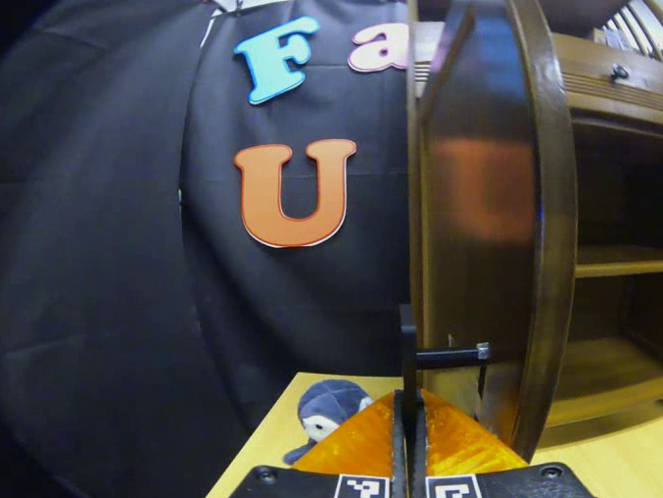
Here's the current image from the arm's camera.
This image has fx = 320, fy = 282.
**Question:** Tell me the distance between the camera and the point at (276, 285). I need it in centimetres. Digits only.
**Answer:** 76.8

**Question:** I need to know which of the point at (418, 183) and the point at (213, 266) is farther from the camera.
**Answer:** point at (213, 266)

**Question:** Depth reading at the point at (341, 312) in centimetres? Digits only.
**Answer:** 74.5

**Question:** Who's closer to the camera, the point at (639, 206) or the point at (557, 77)?
**Answer:** point at (557, 77)

**Question:** How far apart, point to point, are the point at (418, 183) and the point at (333, 415) in centimetres? Digits only.
**Answer:** 30.8

**Question:** how far away is the point at (341, 312) from the point at (276, 285)
I need it in centimetres. Digits only.
**Answer:** 17.6

**Question:** Estimate depth: the point at (333, 415). I need it in centimetres. Digits only.
**Answer:** 31.0

